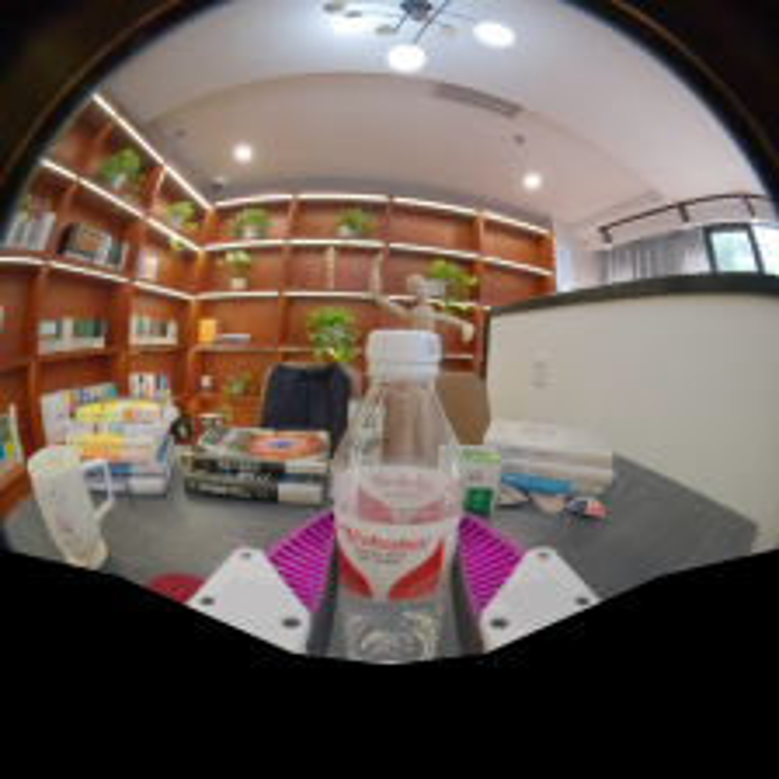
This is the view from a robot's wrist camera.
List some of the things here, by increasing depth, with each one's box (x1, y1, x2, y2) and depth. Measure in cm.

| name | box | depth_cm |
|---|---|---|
| book | [184, 473, 323, 504] | 36.3 |
| green white box | [459, 445, 501, 515] | 38.1 |
| book | [181, 428, 330, 476] | 42.7 |
| book | [501, 459, 616, 487] | 43.6 |
| book | [483, 421, 612, 469] | 44.8 |
| beige chair | [435, 372, 490, 445] | 112.0 |
| green potted plant | [163, 202, 198, 257] | 155.1 |
| green potted plant | [230, 209, 271, 240] | 200.1 |
| green potted plant | [216, 250, 254, 289] | 207.8 |
| wooden bookshelf | [0, 101, 553, 456] | 208.6 |
| green potted plant | [306, 306, 358, 365] | 214.4 |
| green potted plant | [337, 209, 372, 240] | 215.0 |
| green potted plant | [424, 257, 480, 313] | 220.3 |
| green potted plant | [216, 372, 254, 424] | 230.9 |

